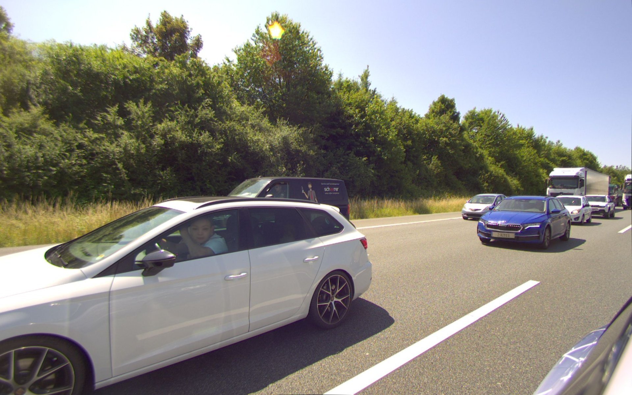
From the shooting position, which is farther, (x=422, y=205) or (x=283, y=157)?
(x=422, y=205)

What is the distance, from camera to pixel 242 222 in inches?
120

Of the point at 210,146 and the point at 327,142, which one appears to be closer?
the point at 210,146

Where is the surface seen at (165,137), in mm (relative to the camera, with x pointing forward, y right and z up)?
(16356, -7339, 2719)

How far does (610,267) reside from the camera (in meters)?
6.82

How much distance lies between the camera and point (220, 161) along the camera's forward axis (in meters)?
17.9

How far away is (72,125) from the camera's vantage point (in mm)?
14818

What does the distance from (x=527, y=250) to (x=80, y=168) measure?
54.8 feet

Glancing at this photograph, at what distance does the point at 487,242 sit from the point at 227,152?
43.0 feet

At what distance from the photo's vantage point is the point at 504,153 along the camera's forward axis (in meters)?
51.5

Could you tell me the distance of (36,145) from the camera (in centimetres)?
1264

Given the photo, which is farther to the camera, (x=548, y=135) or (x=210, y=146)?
(x=548, y=135)

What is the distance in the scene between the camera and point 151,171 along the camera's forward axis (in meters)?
15.1

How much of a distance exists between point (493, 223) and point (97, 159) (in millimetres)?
15489

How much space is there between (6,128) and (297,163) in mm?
13661

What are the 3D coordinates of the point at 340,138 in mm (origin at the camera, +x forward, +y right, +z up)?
(26418, 2352, 4292)

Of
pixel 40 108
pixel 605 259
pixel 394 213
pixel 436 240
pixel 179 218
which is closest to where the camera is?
pixel 179 218

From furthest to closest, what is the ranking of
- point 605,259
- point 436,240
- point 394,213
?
point 394,213 → point 436,240 → point 605,259

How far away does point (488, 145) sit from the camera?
50721 mm

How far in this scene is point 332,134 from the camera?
27.8 meters

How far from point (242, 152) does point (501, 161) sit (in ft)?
155

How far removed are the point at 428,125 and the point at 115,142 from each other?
34.8m

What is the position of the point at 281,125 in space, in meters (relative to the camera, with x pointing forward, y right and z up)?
(21.68, -1.98, 4.35)
